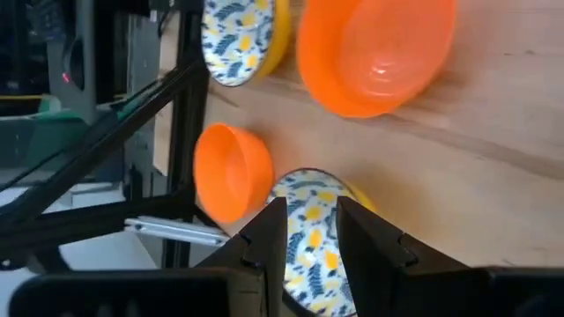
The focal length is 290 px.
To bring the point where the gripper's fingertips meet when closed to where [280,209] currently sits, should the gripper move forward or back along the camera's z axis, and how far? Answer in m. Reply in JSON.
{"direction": "back", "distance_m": 0.019}

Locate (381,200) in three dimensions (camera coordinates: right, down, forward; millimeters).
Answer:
(79, 36, 242)

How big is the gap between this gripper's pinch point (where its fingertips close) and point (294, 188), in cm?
15.5

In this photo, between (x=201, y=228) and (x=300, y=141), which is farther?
(x=201, y=228)

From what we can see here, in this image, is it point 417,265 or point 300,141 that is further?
point 300,141

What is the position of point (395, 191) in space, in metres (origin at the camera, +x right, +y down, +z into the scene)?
(0.087, 0.027, 0.232)

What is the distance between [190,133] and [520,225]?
1.327ft

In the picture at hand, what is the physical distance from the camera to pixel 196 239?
1.400ft

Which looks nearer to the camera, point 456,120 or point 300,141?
point 456,120

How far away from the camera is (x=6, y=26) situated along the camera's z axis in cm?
138.1

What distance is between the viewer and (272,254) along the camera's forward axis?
0.215ft

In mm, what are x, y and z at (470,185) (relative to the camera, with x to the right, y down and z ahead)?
(125, 19, 195)

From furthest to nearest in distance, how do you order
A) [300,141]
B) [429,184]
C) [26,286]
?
[300,141] → [429,184] → [26,286]

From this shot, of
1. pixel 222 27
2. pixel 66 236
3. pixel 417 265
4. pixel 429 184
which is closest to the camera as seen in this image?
pixel 417 265

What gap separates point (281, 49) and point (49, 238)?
0.39m

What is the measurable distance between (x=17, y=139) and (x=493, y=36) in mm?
2631

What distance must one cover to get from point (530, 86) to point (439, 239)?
0.12 metres

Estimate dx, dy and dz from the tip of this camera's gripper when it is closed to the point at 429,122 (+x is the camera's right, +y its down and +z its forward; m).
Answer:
(0.093, -0.044, 0.100)

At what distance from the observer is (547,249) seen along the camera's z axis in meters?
0.17

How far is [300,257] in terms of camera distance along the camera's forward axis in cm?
26.9

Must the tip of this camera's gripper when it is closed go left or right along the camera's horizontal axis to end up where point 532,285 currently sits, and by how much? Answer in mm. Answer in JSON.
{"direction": "right", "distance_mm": 20}

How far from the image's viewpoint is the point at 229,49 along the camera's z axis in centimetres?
33.9

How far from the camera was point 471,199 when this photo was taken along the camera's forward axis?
0.639 feet

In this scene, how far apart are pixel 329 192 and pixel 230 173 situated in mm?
177

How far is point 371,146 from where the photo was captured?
0.800 feet

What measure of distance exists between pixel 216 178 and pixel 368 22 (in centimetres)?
26.1

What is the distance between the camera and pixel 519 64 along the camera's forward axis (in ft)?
0.56
